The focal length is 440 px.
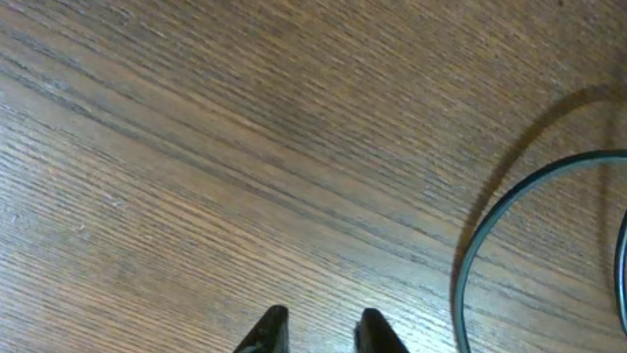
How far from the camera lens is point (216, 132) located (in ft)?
0.48

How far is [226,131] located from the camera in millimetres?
146

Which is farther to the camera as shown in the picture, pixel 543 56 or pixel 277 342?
pixel 543 56

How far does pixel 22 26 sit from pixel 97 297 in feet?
0.30

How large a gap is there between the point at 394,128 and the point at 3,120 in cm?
12.4

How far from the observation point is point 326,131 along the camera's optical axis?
0.483 feet

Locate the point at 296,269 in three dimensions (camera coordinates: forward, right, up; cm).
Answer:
(16.2, -0.6, -3.4)

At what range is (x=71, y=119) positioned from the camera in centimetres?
14.2

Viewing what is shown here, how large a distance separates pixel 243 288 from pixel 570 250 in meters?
0.12

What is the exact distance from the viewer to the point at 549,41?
14.1 cm

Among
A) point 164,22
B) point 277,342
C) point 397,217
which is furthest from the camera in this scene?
point 397,217

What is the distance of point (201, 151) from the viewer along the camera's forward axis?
0.15 m

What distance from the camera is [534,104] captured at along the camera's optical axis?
14.7 cm

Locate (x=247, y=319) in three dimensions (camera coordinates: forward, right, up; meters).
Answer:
(0.168, -0.025, -0.054)

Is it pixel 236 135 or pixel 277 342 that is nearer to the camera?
pixel 277 342

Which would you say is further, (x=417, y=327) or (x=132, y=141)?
(x=417, y=327)

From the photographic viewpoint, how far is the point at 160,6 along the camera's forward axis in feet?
0.44

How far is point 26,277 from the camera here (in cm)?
15.8

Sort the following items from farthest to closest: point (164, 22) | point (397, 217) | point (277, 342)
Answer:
1. point (397, 217)
2. point (164, 22)
3. point (277, 342)

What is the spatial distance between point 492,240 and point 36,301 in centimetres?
16.7

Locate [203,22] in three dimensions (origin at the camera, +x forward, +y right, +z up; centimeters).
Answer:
(13.5, -3.3, 4.7)

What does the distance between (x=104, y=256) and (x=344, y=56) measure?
4.21 inches

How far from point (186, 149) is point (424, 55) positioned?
0.08 meters
